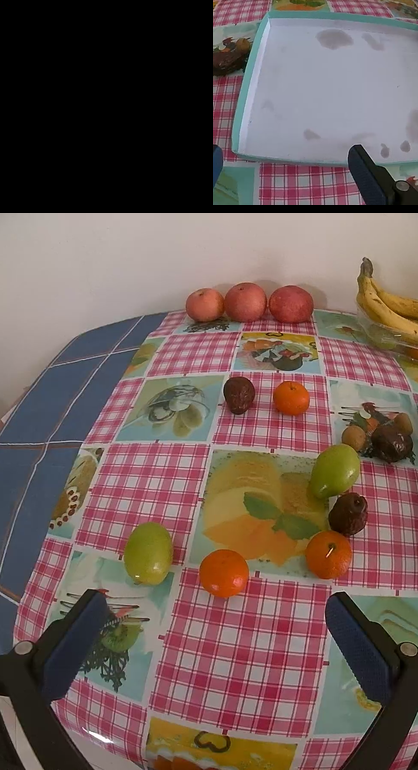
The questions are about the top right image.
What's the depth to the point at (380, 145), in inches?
8.5
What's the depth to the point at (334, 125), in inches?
8.8
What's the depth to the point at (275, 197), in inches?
7.1
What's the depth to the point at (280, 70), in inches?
10.2
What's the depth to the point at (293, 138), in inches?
8.4
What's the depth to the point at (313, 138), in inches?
8.5
